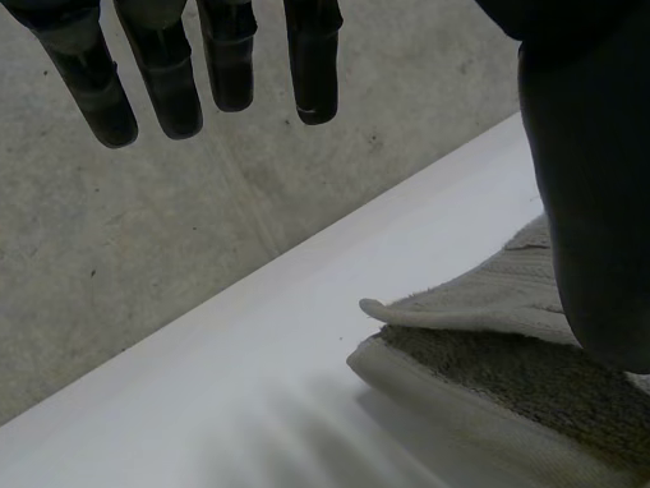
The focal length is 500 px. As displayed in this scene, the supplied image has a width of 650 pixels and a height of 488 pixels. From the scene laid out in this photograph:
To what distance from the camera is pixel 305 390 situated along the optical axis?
1.072 feet

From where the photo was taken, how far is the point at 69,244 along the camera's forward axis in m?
0.580

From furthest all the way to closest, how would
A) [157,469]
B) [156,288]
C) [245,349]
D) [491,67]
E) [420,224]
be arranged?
[491,67], [156,288], [420,224], [245,349], [157,469]

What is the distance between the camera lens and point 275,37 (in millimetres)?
673

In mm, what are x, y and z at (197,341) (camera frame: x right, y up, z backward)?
(-132, -101, -513)

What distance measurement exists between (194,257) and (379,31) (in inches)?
16.49

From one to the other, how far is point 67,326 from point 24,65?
0.964 ft

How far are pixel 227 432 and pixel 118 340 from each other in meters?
0.340

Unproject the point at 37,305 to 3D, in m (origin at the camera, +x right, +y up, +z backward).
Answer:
(-0.329, -0.071, -0.568)

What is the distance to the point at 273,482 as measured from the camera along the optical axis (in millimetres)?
258

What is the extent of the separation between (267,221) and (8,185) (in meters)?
0.301

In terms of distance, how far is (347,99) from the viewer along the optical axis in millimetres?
721

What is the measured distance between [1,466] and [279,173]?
1.468 feet

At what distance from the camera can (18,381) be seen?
562mm

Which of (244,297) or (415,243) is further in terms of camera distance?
(244,297)

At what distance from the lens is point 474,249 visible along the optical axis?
396 mm

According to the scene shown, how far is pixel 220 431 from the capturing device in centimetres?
32.7

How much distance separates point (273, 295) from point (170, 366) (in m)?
0.126

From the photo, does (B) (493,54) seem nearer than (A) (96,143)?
No

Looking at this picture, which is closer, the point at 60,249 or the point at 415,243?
the point at 415,243

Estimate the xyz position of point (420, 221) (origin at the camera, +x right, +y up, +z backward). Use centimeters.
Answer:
(10.1, 2.3, -53.0)

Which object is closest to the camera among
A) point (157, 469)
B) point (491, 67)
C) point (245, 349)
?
point (157, 469)

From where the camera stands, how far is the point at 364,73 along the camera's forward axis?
73.1cm
